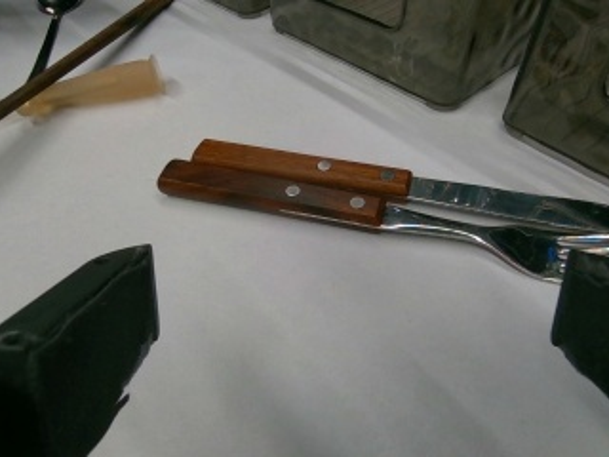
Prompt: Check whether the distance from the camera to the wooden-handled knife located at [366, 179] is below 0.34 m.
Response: Yes

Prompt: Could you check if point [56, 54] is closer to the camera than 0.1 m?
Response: No

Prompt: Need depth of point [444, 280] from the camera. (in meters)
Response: 0.145 m

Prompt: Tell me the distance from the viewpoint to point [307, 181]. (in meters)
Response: 0.172 m

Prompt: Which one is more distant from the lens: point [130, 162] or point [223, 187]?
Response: Point [130, 162]

